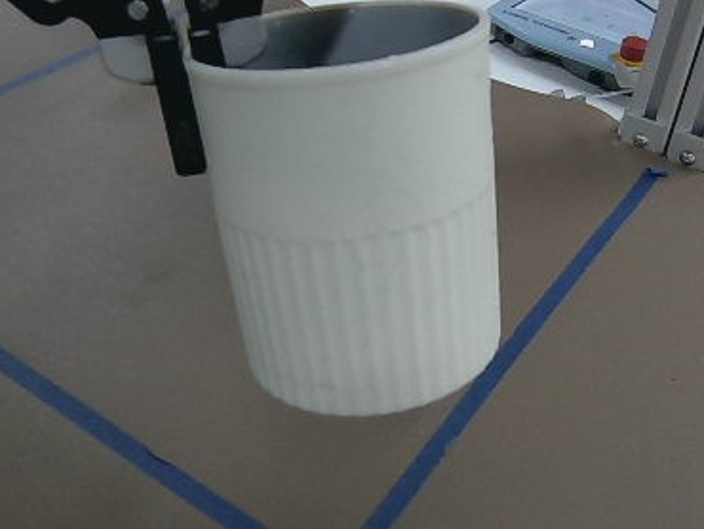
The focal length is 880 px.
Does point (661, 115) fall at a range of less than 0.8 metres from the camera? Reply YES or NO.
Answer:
YES.
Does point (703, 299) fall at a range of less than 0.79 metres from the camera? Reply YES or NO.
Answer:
YES.
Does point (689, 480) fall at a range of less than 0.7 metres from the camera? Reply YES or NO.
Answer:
YES.
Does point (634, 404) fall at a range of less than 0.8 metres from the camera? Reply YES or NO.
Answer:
YES.
